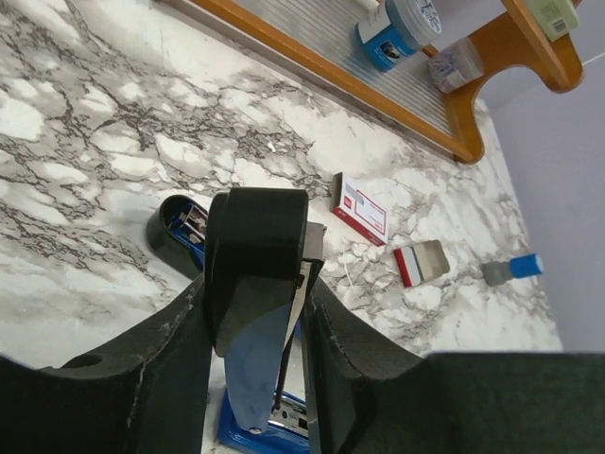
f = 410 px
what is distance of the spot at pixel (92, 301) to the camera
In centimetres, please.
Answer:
It's 18.7 cm away.
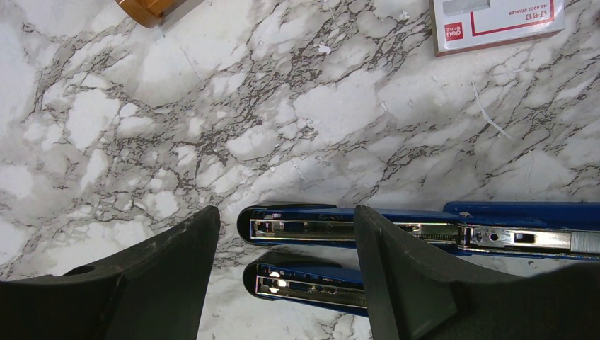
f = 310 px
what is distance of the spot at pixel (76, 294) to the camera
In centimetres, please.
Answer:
It's 5.2 cm away.
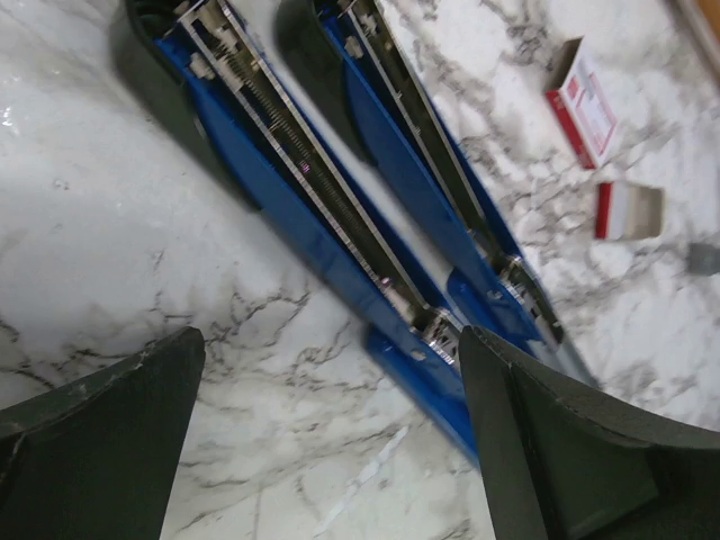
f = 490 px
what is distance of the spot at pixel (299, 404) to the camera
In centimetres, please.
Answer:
It's 18.3 cm away.
